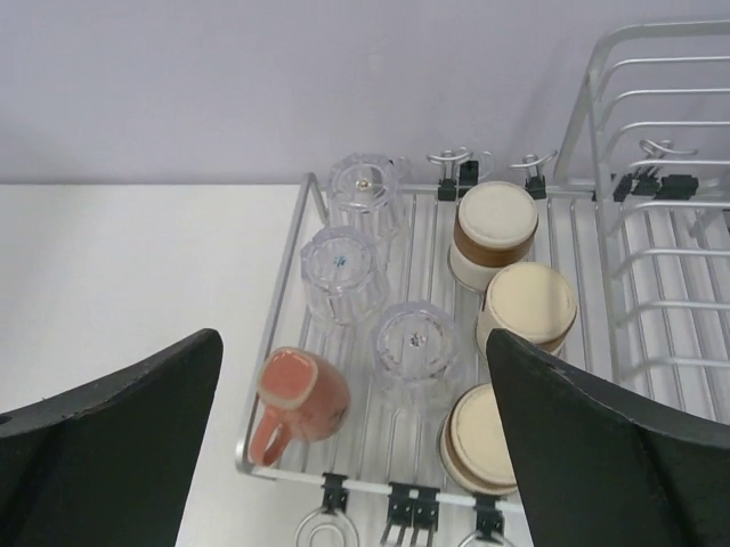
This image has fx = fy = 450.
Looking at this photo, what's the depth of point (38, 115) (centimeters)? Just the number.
53.9
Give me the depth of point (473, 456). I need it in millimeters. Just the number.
288
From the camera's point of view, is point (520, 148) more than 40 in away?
No.
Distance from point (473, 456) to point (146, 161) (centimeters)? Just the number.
54.4
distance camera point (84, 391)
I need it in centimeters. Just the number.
9.3
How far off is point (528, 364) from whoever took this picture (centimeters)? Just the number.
11.2
